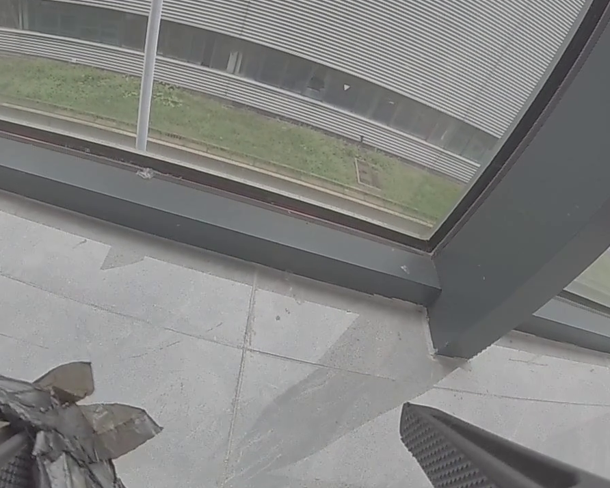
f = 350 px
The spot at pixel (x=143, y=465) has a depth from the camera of 0.251 m.
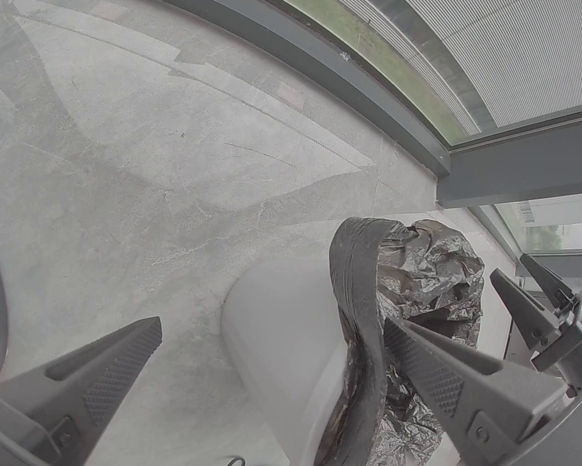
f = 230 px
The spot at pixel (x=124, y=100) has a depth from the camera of 0.228 m.
